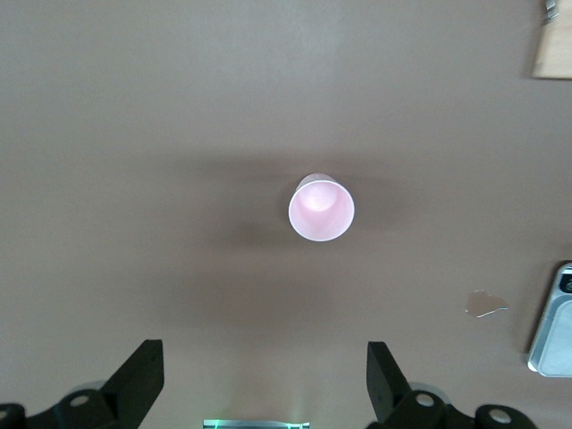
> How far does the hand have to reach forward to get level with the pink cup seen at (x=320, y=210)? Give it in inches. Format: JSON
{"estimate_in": 12.9}
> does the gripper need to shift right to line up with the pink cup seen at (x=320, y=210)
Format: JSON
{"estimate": true}
